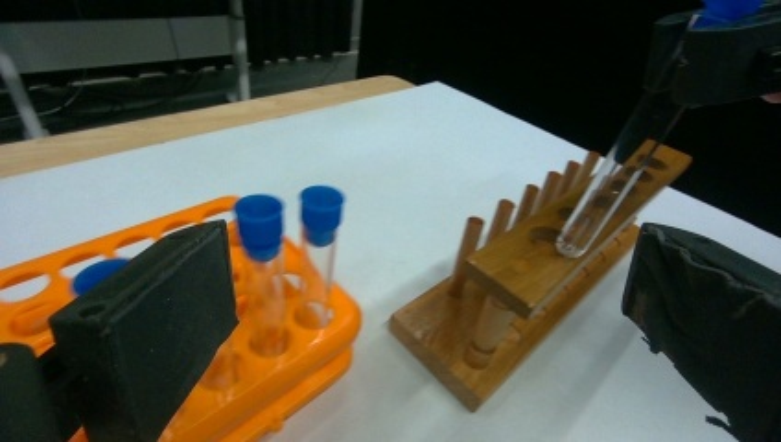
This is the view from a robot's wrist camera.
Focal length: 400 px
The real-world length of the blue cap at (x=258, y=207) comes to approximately 2.2 cm.
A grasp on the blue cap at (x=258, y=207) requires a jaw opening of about 1.4 cm.
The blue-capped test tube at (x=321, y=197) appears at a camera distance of 14.7 cm.
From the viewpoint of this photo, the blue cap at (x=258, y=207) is 13.3 cm away.
